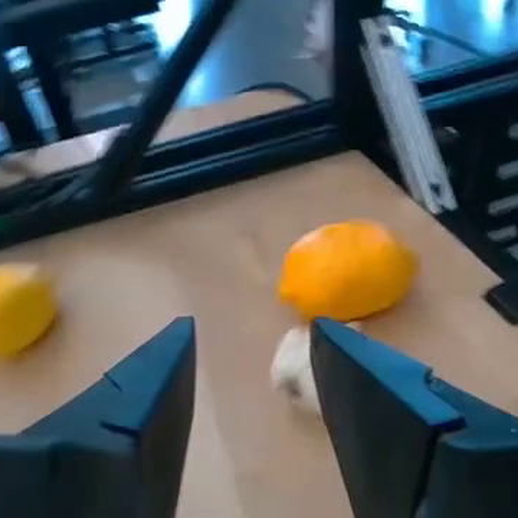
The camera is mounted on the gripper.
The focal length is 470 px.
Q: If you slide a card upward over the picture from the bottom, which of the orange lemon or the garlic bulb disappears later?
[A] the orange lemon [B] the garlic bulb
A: [A]
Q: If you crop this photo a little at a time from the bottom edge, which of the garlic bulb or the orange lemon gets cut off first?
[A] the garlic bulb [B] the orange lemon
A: [A]
